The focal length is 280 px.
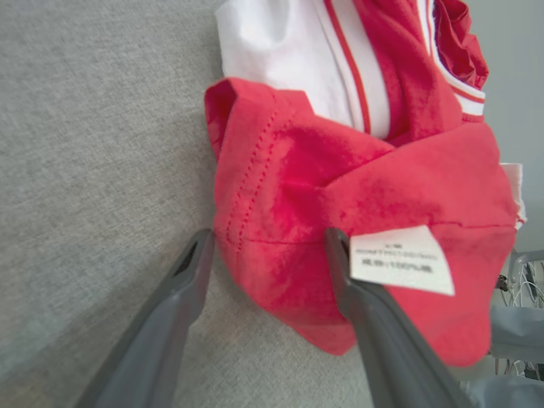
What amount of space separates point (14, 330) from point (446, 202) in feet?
0.488

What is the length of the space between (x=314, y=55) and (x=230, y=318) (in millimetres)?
126

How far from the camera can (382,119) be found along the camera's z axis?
0.455ft

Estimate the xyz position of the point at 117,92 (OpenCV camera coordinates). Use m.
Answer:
(-0.064, -0.046, 0.117)

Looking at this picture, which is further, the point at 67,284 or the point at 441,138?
the point at 441,138

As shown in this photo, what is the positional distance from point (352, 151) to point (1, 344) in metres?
0.125

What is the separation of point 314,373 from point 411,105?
14.1cm

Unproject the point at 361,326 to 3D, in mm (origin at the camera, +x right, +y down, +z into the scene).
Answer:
(23, 32, 70)

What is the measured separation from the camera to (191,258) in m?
0.090

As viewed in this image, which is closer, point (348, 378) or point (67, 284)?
point (67, 284)

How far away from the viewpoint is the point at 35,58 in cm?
10.3

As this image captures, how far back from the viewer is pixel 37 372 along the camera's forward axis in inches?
3.05

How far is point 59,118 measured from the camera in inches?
4.00

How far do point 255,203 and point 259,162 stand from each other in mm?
14

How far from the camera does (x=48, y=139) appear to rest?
97 mm

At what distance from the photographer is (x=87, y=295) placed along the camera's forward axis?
0.090 metres

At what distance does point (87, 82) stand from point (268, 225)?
0.092 meters

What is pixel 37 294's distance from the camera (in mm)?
83

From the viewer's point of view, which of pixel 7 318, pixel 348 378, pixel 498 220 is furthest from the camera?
pixel 348 378

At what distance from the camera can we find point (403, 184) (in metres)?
0.100

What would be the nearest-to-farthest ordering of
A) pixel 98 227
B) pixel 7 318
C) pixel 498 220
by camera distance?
pixel 7 318, pixel 98 227, pixel 498 220

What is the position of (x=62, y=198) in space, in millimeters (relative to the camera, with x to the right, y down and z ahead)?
(-71, -2, 94)

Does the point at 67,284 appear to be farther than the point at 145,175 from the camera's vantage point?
No
